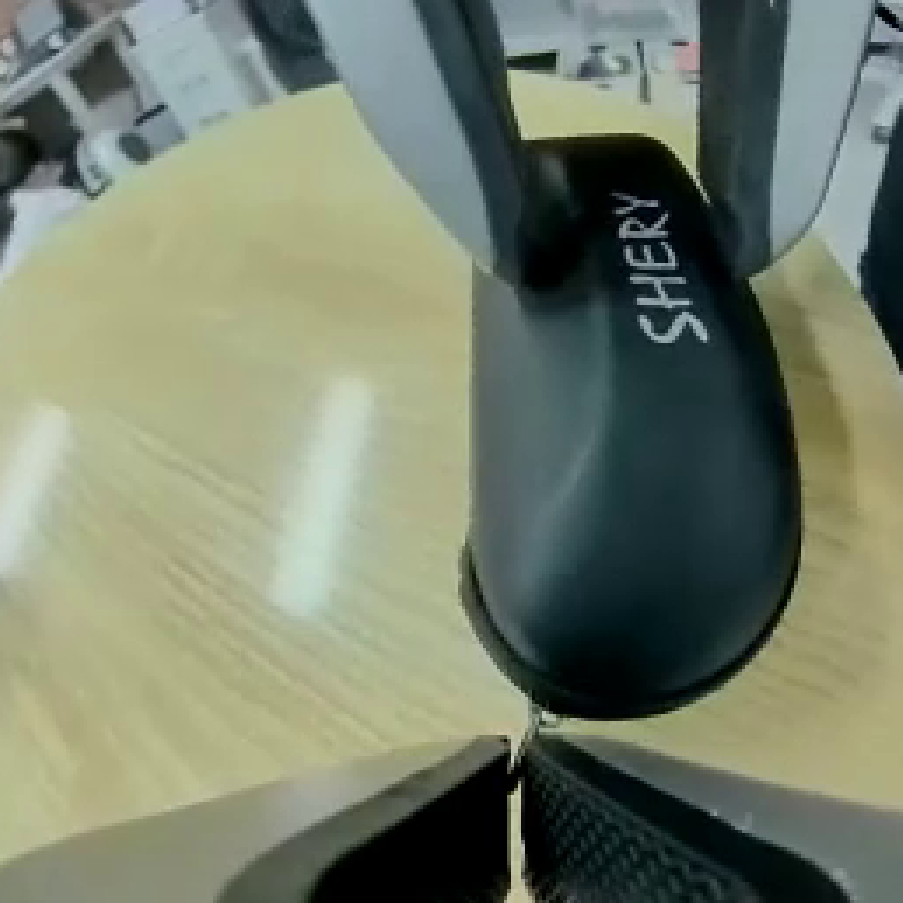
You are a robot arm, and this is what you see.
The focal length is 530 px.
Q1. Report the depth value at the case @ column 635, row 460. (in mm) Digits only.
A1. 92

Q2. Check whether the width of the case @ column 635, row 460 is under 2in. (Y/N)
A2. N

